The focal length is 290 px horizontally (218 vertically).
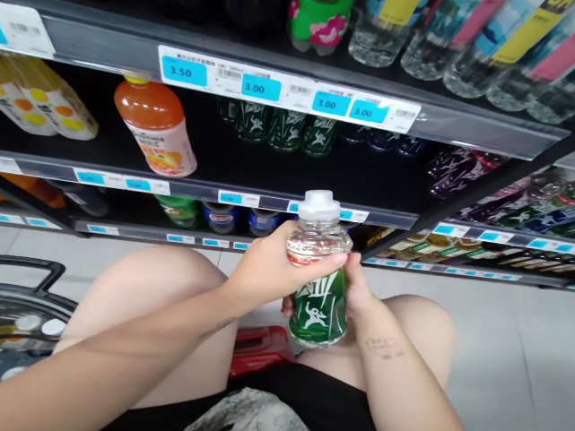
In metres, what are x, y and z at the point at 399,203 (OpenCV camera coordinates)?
(0.524, -0.068, 1.322)

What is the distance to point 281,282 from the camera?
25.5 centimetres

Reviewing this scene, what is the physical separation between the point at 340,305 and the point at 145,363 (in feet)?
0.64

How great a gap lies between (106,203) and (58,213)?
14.0cm

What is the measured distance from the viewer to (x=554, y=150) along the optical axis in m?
0.36

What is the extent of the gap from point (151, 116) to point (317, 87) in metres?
0.24

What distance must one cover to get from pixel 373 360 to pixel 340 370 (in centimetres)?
7.0

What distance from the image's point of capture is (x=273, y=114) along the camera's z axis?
1.897 ft

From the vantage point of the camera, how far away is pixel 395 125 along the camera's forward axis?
1.166ft

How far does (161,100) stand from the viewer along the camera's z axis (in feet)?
1.42

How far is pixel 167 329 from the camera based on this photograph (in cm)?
23.1

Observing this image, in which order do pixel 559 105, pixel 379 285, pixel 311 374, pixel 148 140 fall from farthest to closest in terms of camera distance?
pixel 379 285, pixel 148 140, pixel 311 374, pixel 559 105

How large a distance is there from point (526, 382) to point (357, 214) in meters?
1.13

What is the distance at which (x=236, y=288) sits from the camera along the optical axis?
259 mm

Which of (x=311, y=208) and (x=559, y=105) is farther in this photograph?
(x=559, y=105)

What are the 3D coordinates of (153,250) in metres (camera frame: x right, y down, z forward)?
(-0.144, 0.052, 0.315)

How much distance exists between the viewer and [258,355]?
46.0 cm

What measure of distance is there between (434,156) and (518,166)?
0.917 feet

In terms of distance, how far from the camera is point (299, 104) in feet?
1.13

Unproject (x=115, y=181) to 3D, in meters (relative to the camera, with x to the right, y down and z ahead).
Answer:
(-0.314, -0.076, 0.574)

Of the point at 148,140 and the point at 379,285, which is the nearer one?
the point at 148,140

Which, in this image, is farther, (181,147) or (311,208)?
(181,147)

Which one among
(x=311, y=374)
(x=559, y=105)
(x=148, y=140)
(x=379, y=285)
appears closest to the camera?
(x=559, y=105)
